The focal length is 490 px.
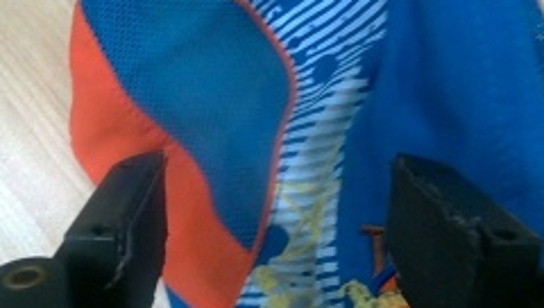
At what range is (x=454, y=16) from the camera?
0.110 m

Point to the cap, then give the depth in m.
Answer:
(338, 103), 0.142 m

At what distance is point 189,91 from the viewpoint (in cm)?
16.7

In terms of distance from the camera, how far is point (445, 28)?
0.111m

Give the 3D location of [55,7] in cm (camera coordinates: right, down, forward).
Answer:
(-9.0, -6.1, 20.0)

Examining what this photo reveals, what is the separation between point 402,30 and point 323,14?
0.156ft

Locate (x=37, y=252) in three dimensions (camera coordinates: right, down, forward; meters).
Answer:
(-0.089, 0.038, 0.179)

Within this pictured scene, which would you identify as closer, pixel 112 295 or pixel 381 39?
pixel 112 295

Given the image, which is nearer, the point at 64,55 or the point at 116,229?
the point at 116,229

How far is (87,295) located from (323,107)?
0.090m

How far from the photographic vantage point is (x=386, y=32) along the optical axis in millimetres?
124

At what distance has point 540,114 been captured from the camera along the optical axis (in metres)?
0.111

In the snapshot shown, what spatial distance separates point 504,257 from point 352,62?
0.286ft

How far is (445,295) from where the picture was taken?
0.260ft

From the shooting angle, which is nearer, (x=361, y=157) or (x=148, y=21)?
(x=361, y=157)

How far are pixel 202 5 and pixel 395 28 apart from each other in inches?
2.63

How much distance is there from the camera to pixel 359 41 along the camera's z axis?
153mm

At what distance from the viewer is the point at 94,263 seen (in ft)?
0.233
